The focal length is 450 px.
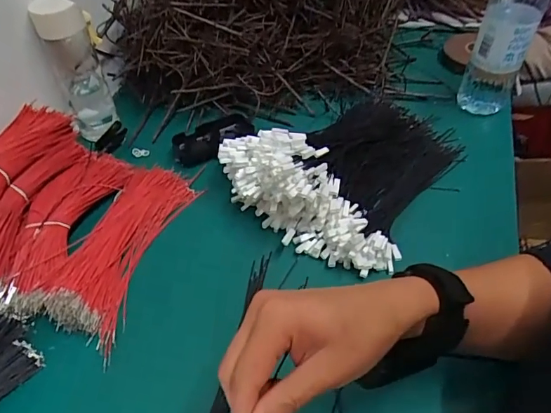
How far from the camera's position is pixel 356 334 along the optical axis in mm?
266

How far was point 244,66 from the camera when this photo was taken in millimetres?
679

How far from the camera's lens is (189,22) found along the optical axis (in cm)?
63.6

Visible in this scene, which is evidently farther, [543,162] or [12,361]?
[543,162]

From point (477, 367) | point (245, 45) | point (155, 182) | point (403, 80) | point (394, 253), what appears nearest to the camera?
point (477, 367)

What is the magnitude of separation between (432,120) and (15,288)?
56.3 cm

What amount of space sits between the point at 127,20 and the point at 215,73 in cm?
14.7

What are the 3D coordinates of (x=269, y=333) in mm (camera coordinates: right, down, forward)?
(-4, 73, 256)

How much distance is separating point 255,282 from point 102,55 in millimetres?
466

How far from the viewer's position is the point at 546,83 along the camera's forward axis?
4.007 feet

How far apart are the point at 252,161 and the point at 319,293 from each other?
0.244 meters

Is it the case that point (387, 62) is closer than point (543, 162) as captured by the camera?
Yes

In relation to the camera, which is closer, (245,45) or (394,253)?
(394,253)

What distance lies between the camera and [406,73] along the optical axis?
0.743m

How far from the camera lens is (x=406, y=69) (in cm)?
75.1

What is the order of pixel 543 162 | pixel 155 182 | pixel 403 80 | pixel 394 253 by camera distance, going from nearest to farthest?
pixel 394 253 < pixel 155 182 < pixel 403 80 < pixel 543 162

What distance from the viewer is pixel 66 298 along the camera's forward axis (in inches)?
16.96

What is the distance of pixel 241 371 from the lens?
26.1 cm

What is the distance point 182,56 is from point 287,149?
256 millimetres

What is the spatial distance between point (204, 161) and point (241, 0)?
0.790ft

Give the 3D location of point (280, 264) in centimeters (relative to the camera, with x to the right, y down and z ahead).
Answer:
(0.5, 6.5, 50.2)

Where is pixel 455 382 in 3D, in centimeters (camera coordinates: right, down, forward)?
(15.2, 15.0, 38.8)

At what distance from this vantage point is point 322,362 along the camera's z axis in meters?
0.259
